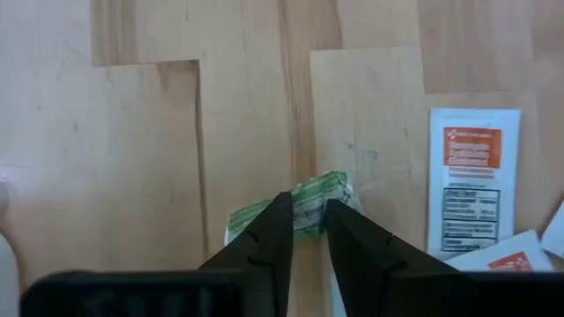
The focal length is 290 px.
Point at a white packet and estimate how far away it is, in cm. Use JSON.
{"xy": [474, 133], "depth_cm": 9.7}
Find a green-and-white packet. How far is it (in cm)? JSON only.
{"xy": [328, 187], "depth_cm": 9.6}
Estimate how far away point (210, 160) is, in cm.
9.8
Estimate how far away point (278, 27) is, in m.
0.097
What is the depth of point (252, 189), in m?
0.098
